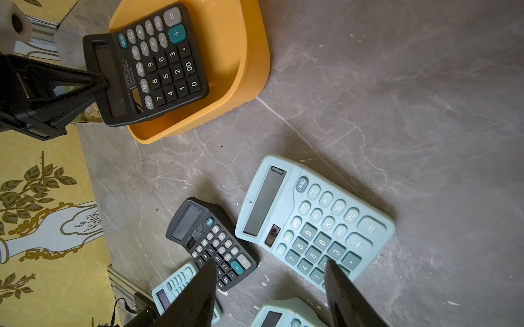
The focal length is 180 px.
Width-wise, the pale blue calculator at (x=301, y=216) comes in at 15 centimeters.
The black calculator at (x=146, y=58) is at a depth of 24 centimeters.
